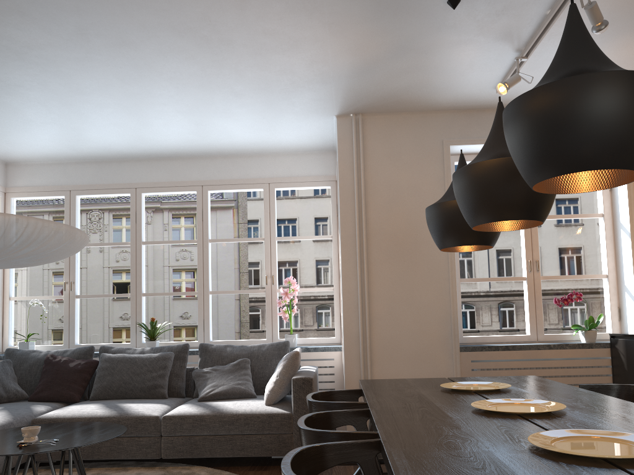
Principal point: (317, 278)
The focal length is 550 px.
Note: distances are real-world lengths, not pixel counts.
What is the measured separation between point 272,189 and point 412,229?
1698 millimetres

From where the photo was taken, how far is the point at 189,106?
436cm

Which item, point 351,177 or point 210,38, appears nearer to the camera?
point 210,38

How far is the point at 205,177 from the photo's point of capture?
18.5 ft

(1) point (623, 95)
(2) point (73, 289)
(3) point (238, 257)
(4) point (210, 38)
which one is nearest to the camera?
(1) point (623, 95)

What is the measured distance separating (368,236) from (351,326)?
759 millimetres

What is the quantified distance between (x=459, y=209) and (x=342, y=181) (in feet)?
6.55

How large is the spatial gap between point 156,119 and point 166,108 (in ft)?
0.90

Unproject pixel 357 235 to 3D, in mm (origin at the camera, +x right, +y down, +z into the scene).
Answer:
(336, -359, 4532)

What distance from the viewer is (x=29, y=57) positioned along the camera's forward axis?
138 inches

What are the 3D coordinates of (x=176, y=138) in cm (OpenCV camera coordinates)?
(-131, -131, 512)

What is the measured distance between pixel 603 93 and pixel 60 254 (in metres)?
3.07

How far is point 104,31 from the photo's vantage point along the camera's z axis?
323 centimetres

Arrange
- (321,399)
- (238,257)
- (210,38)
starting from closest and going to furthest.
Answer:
(321,399) < (210,38) < (238,257)

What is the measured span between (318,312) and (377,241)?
54847 millimetres

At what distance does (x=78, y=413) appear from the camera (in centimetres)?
404

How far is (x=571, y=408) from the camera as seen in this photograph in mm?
2157

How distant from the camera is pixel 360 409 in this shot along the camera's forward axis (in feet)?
7.68

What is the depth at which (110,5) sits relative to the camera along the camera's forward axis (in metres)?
2.97

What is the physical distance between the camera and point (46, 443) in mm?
2768

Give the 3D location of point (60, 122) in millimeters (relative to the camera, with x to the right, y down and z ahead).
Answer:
(-2169, -1322, 4639)

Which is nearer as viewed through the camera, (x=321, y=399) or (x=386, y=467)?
(x=386, y=467)

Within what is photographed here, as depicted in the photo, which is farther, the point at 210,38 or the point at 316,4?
the point at 210,38
